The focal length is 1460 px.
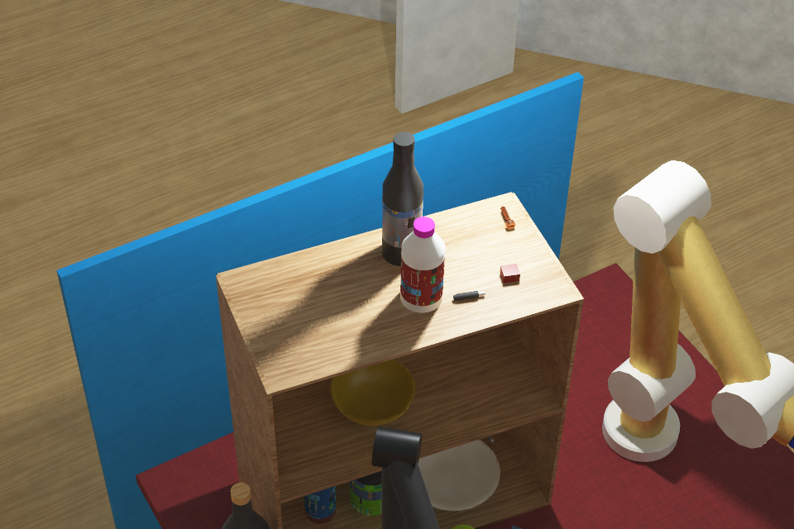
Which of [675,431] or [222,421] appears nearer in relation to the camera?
[675,431]

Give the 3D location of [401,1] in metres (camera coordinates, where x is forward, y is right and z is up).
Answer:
(4.077, 0.013, 0.735)

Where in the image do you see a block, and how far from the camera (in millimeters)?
(509,273), 2179 millimeters

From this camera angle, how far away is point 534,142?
9.460 feet

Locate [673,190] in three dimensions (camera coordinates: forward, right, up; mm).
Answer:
(2251, 426, 114)

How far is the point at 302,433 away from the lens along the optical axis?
2.320 meters

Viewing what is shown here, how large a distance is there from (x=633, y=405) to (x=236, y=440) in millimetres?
689

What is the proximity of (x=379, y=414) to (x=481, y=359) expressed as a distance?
0.208 meters

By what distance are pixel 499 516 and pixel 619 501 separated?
0.710 feet

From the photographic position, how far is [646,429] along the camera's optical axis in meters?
2.597

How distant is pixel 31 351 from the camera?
146.51 inches

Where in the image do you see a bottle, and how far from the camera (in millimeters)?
(400,198), 2105 millimeters

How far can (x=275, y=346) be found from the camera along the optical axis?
6.873ft

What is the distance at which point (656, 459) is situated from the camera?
2.620 metres

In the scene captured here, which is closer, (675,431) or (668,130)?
(675,431)

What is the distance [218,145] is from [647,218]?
222.9 cm

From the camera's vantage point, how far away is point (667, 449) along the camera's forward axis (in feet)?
8.579

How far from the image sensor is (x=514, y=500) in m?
2.556

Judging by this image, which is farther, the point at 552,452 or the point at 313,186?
the point at 313,186
